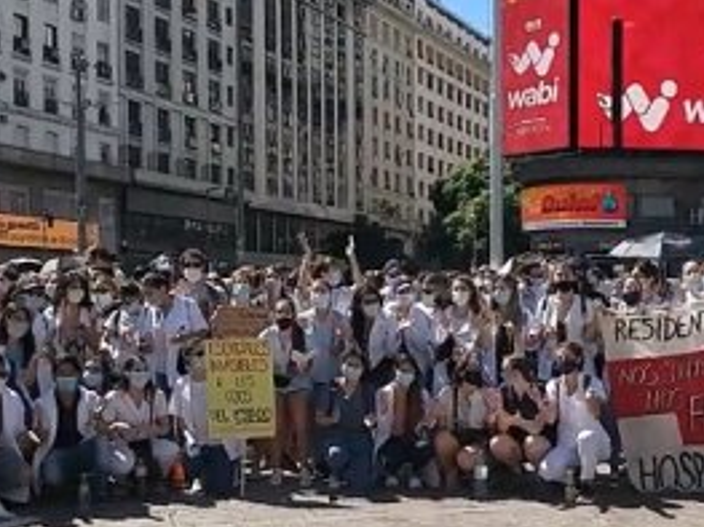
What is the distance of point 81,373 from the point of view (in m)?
12.2

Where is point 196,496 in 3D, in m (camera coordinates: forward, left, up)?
(11.89, 1.34, -2.02)

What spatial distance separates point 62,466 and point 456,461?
3.39 m

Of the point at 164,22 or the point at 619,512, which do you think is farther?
the point at 164,22

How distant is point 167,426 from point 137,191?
209ft

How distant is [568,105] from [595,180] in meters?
8.60

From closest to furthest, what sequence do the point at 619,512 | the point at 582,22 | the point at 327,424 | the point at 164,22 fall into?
1. the point at 619,512
2. the point at 327,424
3. the point at 582,22
4. the point at 164,22

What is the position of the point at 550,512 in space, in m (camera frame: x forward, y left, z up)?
(10.69, -1.56, -1.96)

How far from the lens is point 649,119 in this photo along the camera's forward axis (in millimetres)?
64355

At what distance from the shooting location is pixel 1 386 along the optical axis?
11397 millimetres

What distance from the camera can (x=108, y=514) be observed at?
35.9 ft

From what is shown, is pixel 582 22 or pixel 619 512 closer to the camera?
pixel 619 512

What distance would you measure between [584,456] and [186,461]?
357 cm

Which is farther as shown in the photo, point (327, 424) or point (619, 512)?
point (327, 424)

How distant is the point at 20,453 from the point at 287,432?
2605 mm

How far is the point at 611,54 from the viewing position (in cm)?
6314

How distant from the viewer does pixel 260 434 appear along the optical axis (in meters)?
12.0

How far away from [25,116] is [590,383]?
58.9 metres

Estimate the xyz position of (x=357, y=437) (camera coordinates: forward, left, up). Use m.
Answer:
(12.36, -0.05, -1.58)

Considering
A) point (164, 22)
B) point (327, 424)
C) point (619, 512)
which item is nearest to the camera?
point (619, 512)

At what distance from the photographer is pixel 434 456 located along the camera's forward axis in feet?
39.8

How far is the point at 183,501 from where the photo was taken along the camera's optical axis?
38.1 ft

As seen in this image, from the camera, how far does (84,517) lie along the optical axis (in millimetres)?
10823
